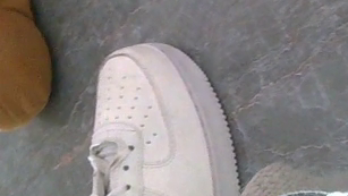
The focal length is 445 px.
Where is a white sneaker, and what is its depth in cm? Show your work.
Position in the image: (161, 159)
Edges: (92, 162), (238, 178)
Apparent span = √((238 - 92)² + (178 - 162)²) = 147 px
Actual span ≈ 10.4 cm
Depth = focal length × actual span / apparent span = 445 × 10.4 / 147 = 31.5 cm
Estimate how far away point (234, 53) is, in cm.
33.2
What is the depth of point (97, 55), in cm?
43.0
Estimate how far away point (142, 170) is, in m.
0.298
